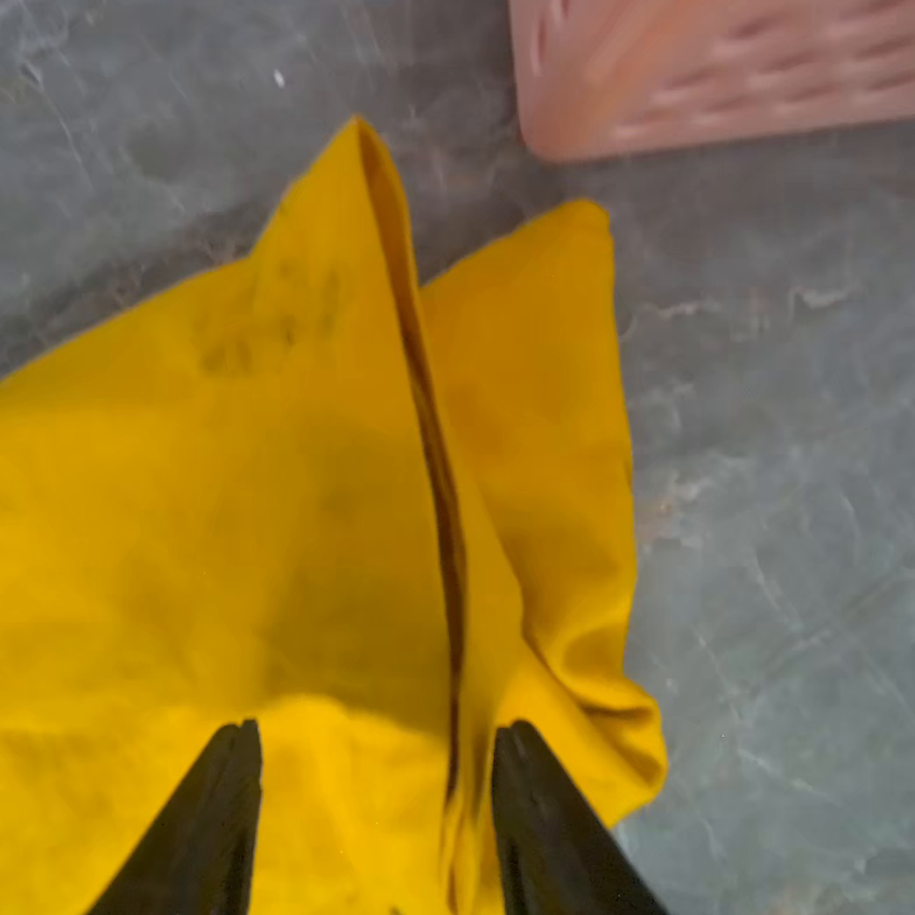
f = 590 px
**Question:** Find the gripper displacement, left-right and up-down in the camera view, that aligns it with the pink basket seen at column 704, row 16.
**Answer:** right by 3.7 cm, then up by 9.6 cm

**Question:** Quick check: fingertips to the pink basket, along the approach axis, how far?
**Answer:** approx. 1.8 cm

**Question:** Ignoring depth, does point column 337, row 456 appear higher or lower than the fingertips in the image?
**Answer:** higher

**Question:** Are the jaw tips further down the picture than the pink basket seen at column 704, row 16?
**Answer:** yes

